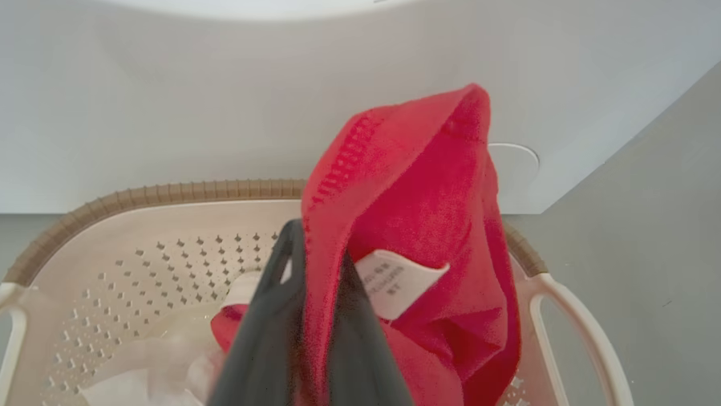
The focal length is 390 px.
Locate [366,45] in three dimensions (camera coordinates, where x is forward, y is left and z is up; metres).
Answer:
(0.231, -0.003, 0.094)

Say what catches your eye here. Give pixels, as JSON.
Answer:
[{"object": "basket", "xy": [130, 198]}, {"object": "washing machine", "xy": [130, 83]}, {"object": "red clothes", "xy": [426, 202]}]

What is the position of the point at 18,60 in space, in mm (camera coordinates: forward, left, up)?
(199, 196, 82)

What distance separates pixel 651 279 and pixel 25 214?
23.82 inches

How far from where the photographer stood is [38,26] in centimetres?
18.5

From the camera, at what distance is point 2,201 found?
28.8cm

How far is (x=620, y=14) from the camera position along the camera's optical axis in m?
0.235

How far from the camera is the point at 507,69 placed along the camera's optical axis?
26.4 centimetres

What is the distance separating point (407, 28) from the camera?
8.86 inches

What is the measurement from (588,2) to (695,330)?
0.367 metres

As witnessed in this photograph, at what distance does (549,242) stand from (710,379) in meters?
0.189

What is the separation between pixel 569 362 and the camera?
360 mm

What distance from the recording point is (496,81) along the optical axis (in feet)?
0.891

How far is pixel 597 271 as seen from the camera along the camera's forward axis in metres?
0.419

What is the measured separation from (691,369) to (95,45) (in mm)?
554
